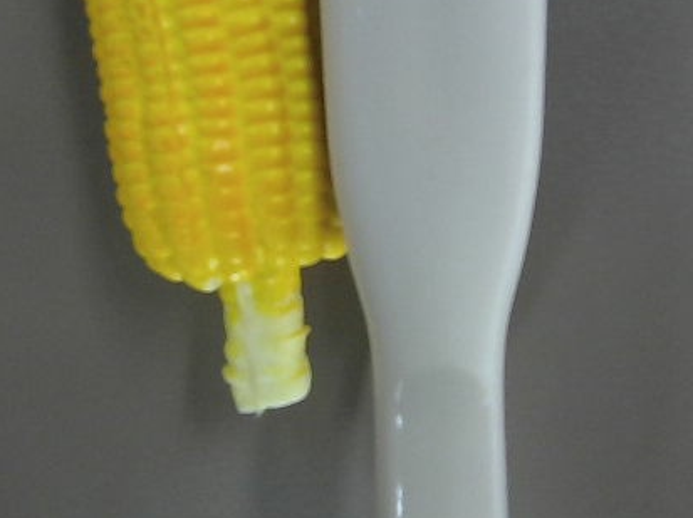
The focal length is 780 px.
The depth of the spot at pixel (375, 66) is 12.1 cm.
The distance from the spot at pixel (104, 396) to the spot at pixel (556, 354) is 11.1 cm.
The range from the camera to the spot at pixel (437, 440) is 12.7 cm.
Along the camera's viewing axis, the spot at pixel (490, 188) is 12.2 cm out.
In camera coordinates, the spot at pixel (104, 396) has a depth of 19.0 cm.
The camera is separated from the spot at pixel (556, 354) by 19.5 cm.
